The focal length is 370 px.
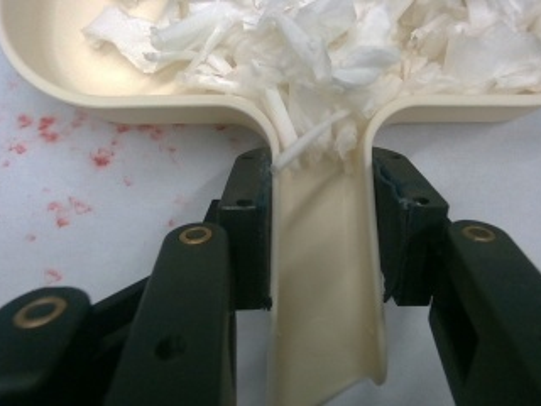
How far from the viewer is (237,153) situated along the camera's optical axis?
0.374ft

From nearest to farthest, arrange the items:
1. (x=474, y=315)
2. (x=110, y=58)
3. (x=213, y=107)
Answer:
1. (x=474, y=315)
2. (x=213, y=107)
3. (x=110, y=58)

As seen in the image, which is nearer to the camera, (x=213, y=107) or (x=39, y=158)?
(x=213, y=107)

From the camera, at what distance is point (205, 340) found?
5.1cm

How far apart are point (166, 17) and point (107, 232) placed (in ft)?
0.218

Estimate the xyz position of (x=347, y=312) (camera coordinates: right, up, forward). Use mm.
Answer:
(20, -28, 92)

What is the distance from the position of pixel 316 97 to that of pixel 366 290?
0.051 metres

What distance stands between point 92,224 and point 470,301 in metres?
0.102

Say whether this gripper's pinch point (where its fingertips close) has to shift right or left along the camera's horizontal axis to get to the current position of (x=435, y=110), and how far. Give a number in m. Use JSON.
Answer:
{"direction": "right", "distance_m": 0.030}

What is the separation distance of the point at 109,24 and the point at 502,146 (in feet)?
0.408

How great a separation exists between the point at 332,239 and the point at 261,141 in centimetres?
3.6

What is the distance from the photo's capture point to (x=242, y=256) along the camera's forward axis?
7.6 centimetres

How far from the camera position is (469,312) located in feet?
0.195

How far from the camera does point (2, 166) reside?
118 millimetres

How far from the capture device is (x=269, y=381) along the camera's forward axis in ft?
0.282

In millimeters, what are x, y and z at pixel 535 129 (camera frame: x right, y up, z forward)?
(84, 23, 109)

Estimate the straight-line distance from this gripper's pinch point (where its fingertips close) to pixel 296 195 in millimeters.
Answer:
10

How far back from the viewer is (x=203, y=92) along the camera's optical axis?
0.106 metres

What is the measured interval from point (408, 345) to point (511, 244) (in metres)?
0.049

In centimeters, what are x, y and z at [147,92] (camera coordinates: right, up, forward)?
(-3.6, 3.3, 11.2)

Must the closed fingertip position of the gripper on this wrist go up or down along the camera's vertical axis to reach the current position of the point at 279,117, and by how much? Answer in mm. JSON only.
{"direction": "up", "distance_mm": 17}

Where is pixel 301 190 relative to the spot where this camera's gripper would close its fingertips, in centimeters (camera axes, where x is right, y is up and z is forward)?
(-0.5, -0.1, -0.8)

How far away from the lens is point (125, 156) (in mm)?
116

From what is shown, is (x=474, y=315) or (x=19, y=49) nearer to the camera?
(x=474, y=315)

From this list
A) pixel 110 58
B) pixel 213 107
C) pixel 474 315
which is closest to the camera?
pixel 474 315

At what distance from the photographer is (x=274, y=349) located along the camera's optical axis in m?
0.089
